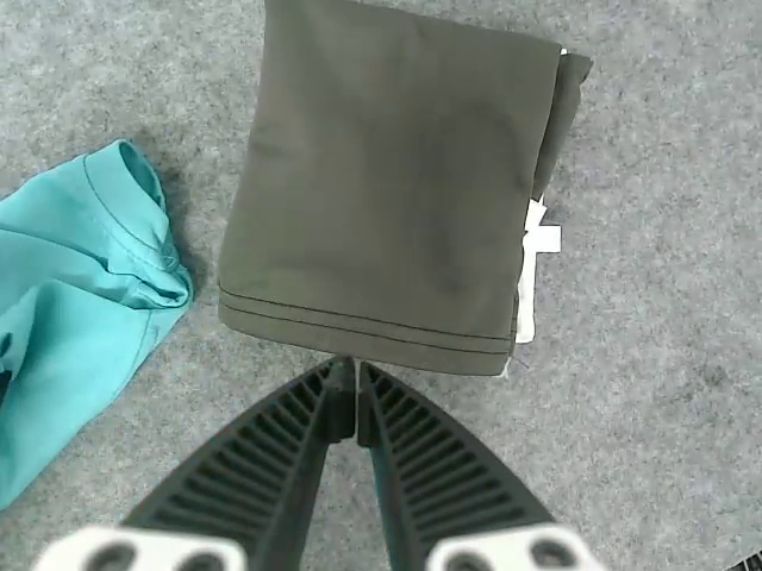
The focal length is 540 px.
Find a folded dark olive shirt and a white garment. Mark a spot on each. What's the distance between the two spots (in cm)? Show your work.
Folded dark olive shirt: pixel (392, 179), depth ≈ 25.6 cm
White garment: pixel (531, 257), depth ≈ 27.4 cm
Offset across the image ≈ 8.0 cm
Depth offset = 27.4 − 25.6 = 1.8 cm
Total distance = √(offset across the image² + depth offset²) = √(8.0² + 1.8²) = 8.2 cm
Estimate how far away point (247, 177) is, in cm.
25.6
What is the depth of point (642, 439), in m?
0.303
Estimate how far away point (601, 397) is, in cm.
30.2
